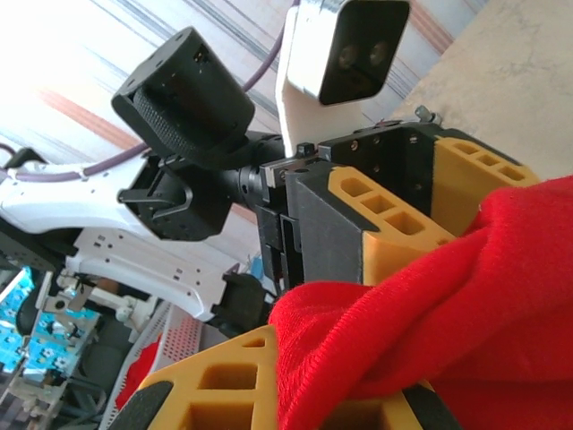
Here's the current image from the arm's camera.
Q1. In this picture, how far from the camera is the shirt @ <421, 331>, in centimeters?
A1. Approx. 6.3 cm

Q2. distance camera the spot at pixel <546, 110>
Report lengths in centimeters.
A2. Approx. 38.4 cm

Q3. What is the depth value of the spot at pixel <334, 165>, in centimeters?
A3. Approx. 14.1 cm

Q4. Camera distance of the spot at pixel <64, 193>, in centimeters?
A4. Approx. 31.7 cm

Q5. what is distance between the shirt @ <421, 331> and the spot at pixel <546, 110>
Report lengths in centimeters.
A5. Approx. 43.7 cm

Q6. Of the spot at pixel <277, 385> and the spot at pixel <175, 289>, is the latter farther from the camera? Reply YES or NO.
A6. YES

Q7. Depth estimate for the spot at pixel <330, 269>, please. Report lengths in centimeters.
A7. Approx. 12.4 cm

Q8. For this image, is the spot at pixel <240, 49> less than 40 cm away from the camera? Reply YES or NO.
A8. NO

